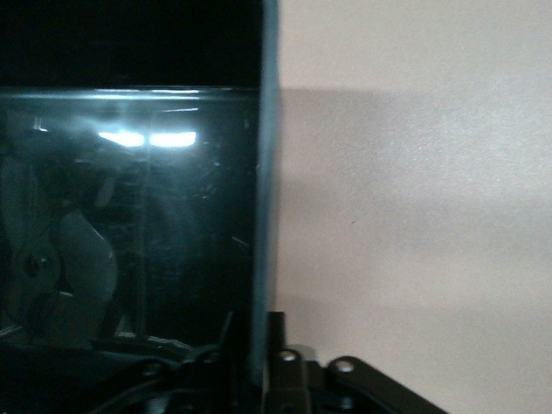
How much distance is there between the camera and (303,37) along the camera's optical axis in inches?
7.44

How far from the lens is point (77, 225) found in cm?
21.1

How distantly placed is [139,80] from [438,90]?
6.64 inches

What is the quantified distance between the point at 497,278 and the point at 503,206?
40mm

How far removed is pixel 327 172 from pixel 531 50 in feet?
0.404

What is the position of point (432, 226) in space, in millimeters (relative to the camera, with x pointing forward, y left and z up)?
(188, -88, -11)

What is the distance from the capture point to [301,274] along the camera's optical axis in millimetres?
200

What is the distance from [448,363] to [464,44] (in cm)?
17.8

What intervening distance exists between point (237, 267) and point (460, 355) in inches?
5.47

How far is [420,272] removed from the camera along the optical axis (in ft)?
0.628

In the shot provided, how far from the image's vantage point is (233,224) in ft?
0.660

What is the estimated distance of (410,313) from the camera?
19.4 cm

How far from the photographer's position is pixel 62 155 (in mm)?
209

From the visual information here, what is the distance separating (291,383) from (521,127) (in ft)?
0.582

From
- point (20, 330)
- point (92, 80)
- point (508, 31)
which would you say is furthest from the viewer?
point (20, 330)

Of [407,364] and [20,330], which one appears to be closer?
[407,364]

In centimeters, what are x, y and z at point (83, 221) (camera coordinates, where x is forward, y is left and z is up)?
(21.1, 12.1, -0.9)

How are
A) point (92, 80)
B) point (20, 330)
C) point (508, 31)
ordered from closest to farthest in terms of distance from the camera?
1. point (508, 31)
2. point (92, 80)
3. point (20, 330)

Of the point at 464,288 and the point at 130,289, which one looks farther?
the point at 130,289

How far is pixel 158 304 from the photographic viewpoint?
0.686ft

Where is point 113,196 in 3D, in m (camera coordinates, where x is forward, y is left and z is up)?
(0.208, 0.100, 0.007)

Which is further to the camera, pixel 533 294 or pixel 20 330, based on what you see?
pixel 20 330

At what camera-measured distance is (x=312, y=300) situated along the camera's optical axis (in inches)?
7.91
